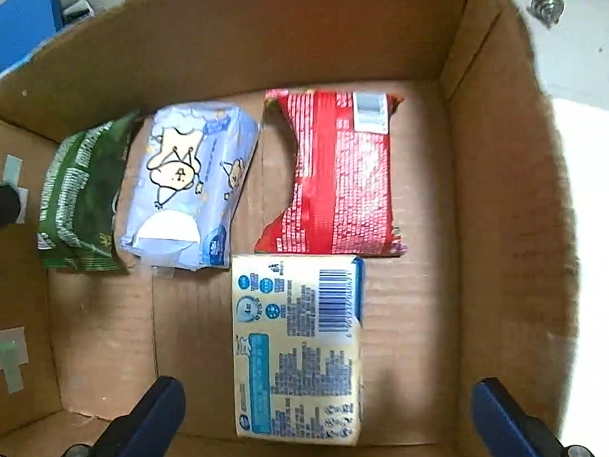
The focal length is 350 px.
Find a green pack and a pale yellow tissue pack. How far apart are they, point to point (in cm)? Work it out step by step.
Green pack: pixel (78, 198), depth ≈ 18.2 cm
Pale yellow tissue pack: pixel (298, 348), depth ≈ 17.2 cm
Difference in the image plane ≈ 17.4 cm
Depth difference = 18.2 − 17.2 = 1.0 cm
Straight-line distance = √(difference in the image plane² + depth difference²) = √(17.4² + 1.0²) = 17.4 cm
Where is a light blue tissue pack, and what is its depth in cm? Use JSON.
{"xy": [186, 181], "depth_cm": 18.8}
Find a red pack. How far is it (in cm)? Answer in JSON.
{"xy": [340, 176], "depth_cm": 17.8}
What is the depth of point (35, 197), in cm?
19.4
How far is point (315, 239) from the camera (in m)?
0.183
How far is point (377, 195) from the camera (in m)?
0.180
